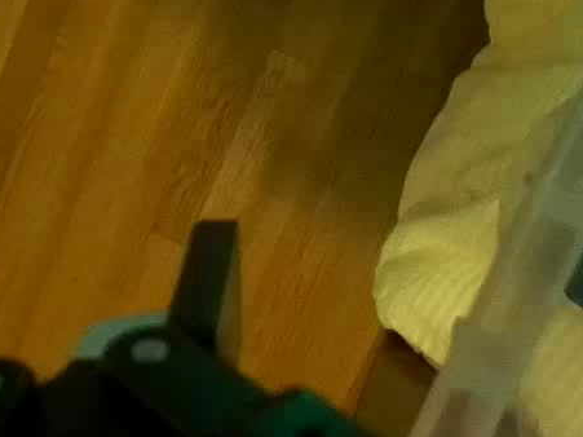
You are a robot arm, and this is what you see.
Question: Determine whether the honey-brown plank floor @ (7, 91) is located at a distance greater than 0.6 m from the camera.
Answer: Yes

Question: What distance is there between pixel (175, 203) and pixel (321, 220)? I need it in metres. Digits only.
Answer: 0.22

Question: which is nearer, pixel (225, 60) or pixel (513, 352)
Answer: pixel (513, 352)

Question: I'd like the distance from the camera to pixel (301, 16). I need it in metres. Digits only.
Answer: 1.28

Question: Let me check the distance from the honey-brown plank floor @ (7, 91) to pixel (301, 16). I need it in metres. Digits only.
Answer: 0.47

Question: Distance of pixel (321, 220) from the lens? I need it in metres. Digits only.
Answer: 1.33

Question: Along the viewing direction, how far away is pixel (4, 141)? I need it in metres. Digits only.
Answer: 1.44

Question: Quick one: depth of pixel (175, 203)? I need it in metres. Digits only.
Answer: 1.38

